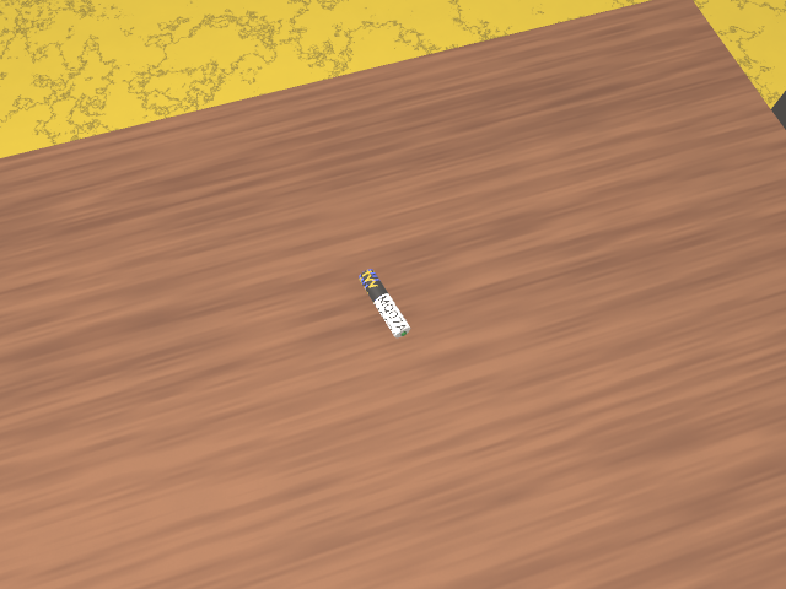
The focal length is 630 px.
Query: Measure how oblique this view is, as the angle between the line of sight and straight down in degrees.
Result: 25
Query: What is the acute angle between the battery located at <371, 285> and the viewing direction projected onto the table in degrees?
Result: 29
